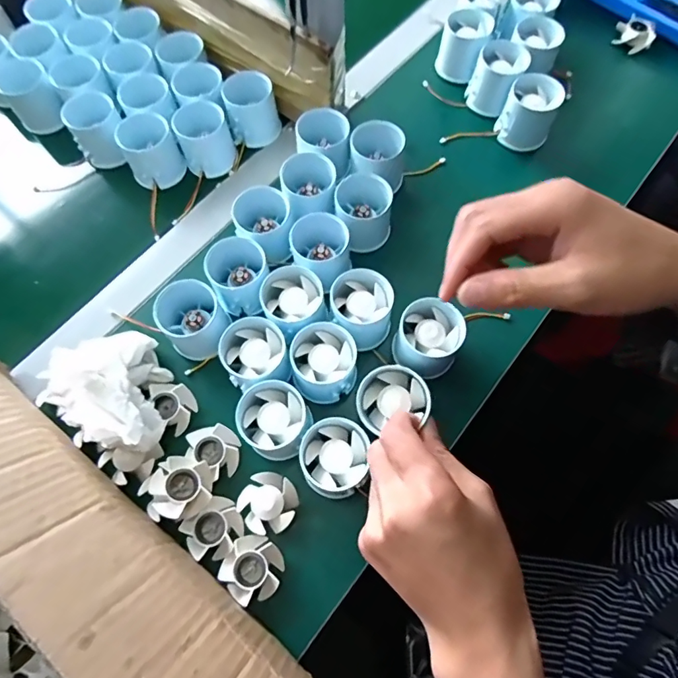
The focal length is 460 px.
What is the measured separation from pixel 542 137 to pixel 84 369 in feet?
1.614

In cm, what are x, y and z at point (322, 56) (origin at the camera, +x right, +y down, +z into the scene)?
(-1.5, -25.6, 41.8)

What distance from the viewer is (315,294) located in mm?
386

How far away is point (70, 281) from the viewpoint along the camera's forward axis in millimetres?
863

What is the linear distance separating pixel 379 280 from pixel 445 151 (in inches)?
8.13

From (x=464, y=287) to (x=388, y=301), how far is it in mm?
121

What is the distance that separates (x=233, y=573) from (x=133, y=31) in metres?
0.564

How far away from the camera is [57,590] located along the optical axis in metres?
0.241

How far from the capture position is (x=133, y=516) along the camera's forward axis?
315 millimetres

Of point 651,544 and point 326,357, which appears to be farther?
point 651,544

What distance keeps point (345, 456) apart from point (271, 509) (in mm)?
70

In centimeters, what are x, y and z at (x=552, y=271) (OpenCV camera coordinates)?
(11.8, -3.7, 25.5)

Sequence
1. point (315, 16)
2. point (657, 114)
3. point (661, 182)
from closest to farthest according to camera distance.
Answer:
point (315, 16)
point (657, 114)
point (661, 182)

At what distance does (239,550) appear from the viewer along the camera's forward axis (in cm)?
33.4

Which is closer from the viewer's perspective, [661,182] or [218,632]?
[218,632]

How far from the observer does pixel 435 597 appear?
261 mm

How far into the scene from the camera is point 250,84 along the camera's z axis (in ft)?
1.599

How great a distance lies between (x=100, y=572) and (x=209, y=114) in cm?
41.5

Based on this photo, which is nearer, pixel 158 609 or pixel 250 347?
pixel 158 609

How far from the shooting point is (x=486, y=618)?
9.69 inches

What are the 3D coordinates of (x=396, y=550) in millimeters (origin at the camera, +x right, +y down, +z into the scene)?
(32, 120, 262)

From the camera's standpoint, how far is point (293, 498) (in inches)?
14.06

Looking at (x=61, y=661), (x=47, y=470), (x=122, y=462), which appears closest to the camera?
(x=61, y=661)
